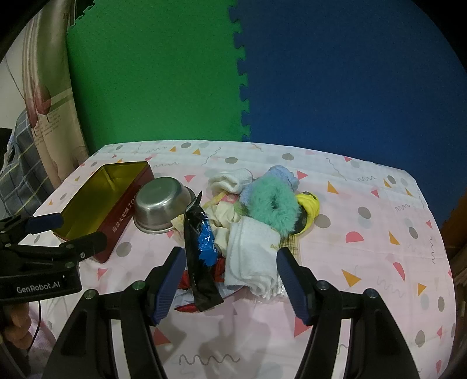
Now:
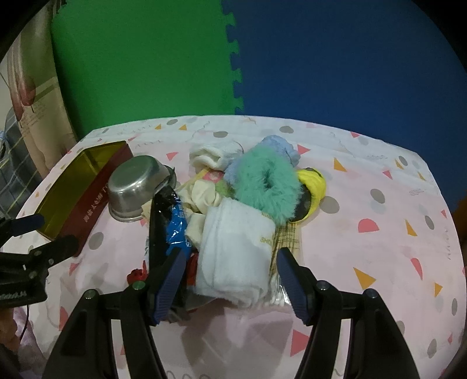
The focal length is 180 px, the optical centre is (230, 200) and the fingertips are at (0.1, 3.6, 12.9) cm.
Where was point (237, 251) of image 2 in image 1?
[255, 254]
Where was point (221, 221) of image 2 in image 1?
[243, 233]
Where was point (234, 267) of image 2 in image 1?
[253, 265]
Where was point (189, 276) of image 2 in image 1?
[217, 275]
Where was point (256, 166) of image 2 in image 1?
[265, 192]
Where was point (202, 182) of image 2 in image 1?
[224, 203]
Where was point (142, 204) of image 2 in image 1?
[171, 219]
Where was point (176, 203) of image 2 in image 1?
[205, 219]
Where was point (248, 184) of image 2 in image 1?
[260, 206]
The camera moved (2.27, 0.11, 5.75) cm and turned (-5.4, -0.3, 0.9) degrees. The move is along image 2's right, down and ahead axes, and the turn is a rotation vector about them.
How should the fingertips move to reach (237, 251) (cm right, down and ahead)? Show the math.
In image 1: (255, 254)
Lens distortion: small
Without the rotation = (255, 254) rotated by (5.4, 0.3, -0.9) degrees = (256, 236)
Shift in x = 256 - 237 = 19 px
Pixels from centre = 256 - 230 = 26 px
Depth = (focal length × move right - pixels from centre × move ahead) / shift = (180 × 2.27 - 26 × 5.75) / 19 = (408.6 - 149.5) / 19 = 259.1 / 19 = 13.6 cm
Right of the camera = (x - centre x) × depth / focal length = (237 - 230) × 13.6 / 180 = 0.5 cm
Down from the camera = (y - centre y) × depth / focal length = (251 - 200) × 13.6 / 180 = 3.9 cm
From the fingertips = (right, down, depth) - fingertips = (0.5, 3.9, 13.6) - (0.1, 3.6, 12.9) = (0.4, 0.3, 0.7) cm
Is that point where the fingertips would close? maybe
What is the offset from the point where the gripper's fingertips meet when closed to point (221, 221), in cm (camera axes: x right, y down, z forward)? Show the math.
In image 1: (243, 233)
Lens distortion: small
Without the rotation = (243, 233) rotated by (5.4, 0.3, -0.9) degrees = (244, 216)
Shift in x = 244 - 221 = 23 px
Pixels from centre = 244 - 230 = 14 px
Depth = (focal length × move right - pixels from centre × move ahead) / shift = (180 × 2.27 - 14 × 5.75) / 23 = (408.6 - 80.5) / 23 = 328.1 / 23 = 14.3 cm
Right of the camera = (x - centre x) × depth / focal length = (221 - 230) × 14.3 / 180 = -0.7 cm
Down from the camera = (y - centre y) × depth / focal length = (221 - 200) × 14.3 / 180 = 1.7 cm
From the fingertips = (right, down, depth) - fingertips = (-0.7, 1.7, 14.3) - (0.1, 3.6, 12.9) = (-0.8, -1.9, 1.4) cm
Is that point where the fingertips would close? no
